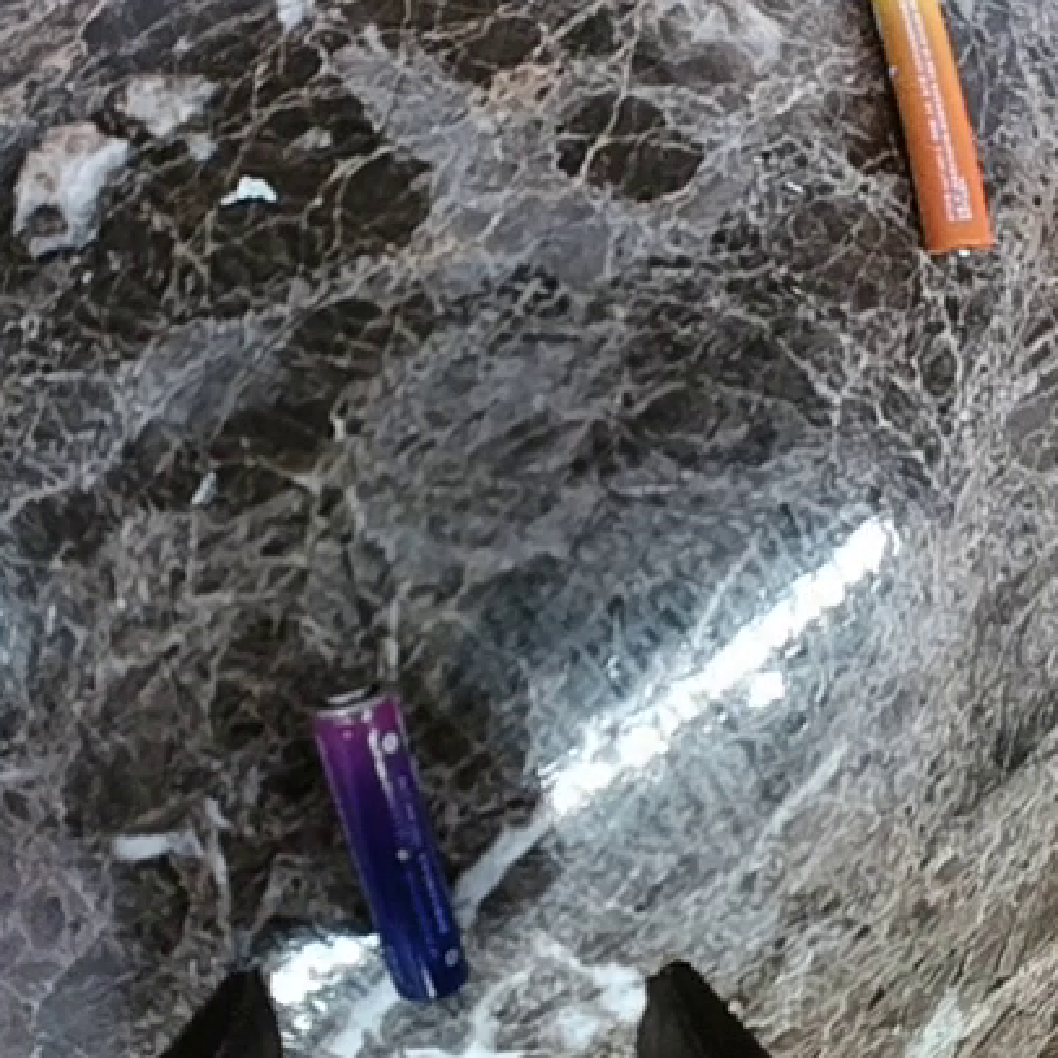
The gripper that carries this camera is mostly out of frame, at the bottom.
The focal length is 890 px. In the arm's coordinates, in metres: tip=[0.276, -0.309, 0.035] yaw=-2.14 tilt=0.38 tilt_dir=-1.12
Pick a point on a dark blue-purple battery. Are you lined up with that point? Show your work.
Dark blue-purple battery: pixel (362, 739)
Where the gripper would land: (442, 958)
Offset right in the image ≈ -0.009 m
Offset up in the image ≈ 0.030 m
Image right, in the arm's axes = (cos(yaw), sin(yaw)) = (cos(-2.14), sin(-2.14)) = (-0.539, -0.842)
Image up, in the arm's axes = (-sin(yaw), cos(yaw)) = (0.842, -0.539)
Move = offset right · image right + offset up · image up = -0.009 · (-0.539, -0.842) + 0.030 · (0.842, -0.539) = (0.030, -0.009) m
Target = tip + move = (0.276, -0.309) + (0.030, -0.009) = (0.306, -0.318) m
Distance to move = √(0.030² + (-0.009)²) = 0.031 m
Lined up (within 0.02 m)? 0.031 ≥ 0.02, so no
